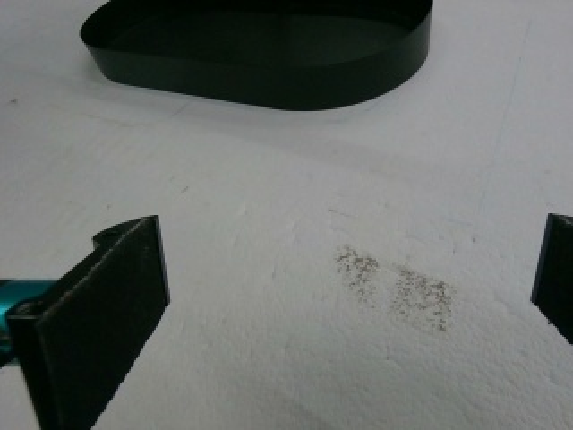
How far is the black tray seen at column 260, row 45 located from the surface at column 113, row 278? 28.6 centimetres.
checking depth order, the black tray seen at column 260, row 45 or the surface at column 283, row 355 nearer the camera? The surface at column 283, row 355.
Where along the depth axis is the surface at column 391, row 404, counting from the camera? 12.6 centimetres.
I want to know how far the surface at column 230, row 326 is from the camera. 15.7 centimetres.
